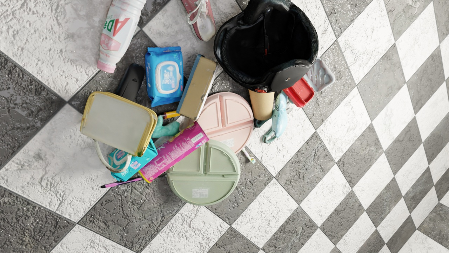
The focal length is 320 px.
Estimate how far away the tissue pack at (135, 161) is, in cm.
84.6
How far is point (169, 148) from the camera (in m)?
0.875
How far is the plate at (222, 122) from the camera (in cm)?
100.3
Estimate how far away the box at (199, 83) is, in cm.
87.3
